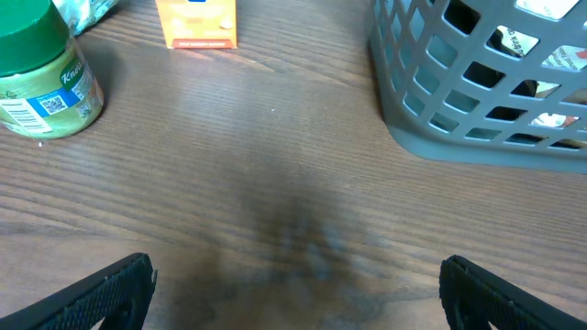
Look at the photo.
Q1. Looking at a transparency of this image from the side where it reads correctly, is the container at (470,110) to the left or right?
A1. right

Q2. On which side should I place a label so it stays clear of the green-lidded jar, left or right?
A2. right

